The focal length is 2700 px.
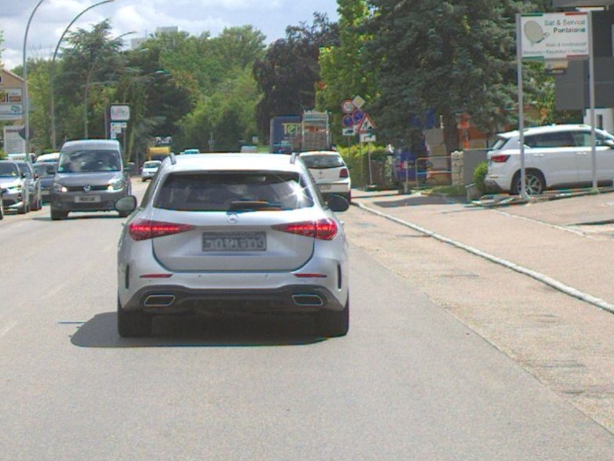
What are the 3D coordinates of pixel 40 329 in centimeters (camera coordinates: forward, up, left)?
(2201, -79, 217)

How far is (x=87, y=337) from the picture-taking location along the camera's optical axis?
69.6ft

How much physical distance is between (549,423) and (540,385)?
228cm

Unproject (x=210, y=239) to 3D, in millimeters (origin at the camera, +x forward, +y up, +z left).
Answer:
(19906, -64, 713)

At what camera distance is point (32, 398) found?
16162 millimetres

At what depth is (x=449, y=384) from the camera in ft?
55.0

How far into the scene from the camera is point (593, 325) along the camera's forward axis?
22.3 metres

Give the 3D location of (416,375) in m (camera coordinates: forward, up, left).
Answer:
(17.67, -0.94, -0.71)

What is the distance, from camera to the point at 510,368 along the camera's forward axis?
58.7 feet

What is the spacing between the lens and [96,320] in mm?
23100

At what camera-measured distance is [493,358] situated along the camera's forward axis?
18.7 meters

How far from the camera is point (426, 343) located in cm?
2014

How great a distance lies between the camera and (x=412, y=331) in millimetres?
21452

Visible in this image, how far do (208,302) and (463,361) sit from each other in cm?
230

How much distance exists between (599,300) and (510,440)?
495 inches
